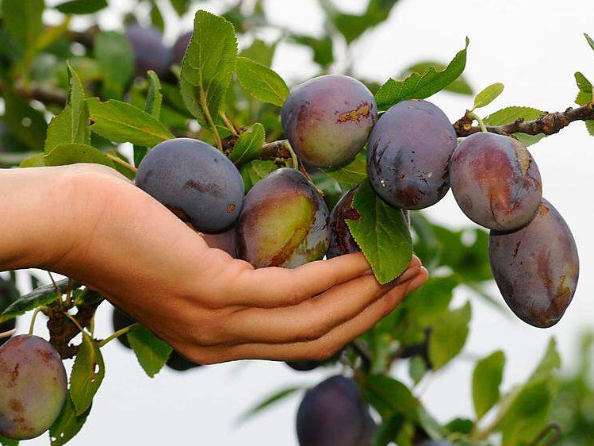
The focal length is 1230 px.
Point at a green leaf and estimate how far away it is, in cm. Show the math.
Position in the image: (208, 66)
Edge pixels: (201, 121), (215, 15)
Size in the image = √((215 − 201)² + (121 − 15)²) = 107 px
Real size ≈ 5.1 cm
Distance from the camera = focal length × real size / size in the image = 1230 × 5.1 / 107 = 58.6 cm
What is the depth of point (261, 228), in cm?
56.9
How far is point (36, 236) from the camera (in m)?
0.540
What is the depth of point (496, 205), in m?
0.532
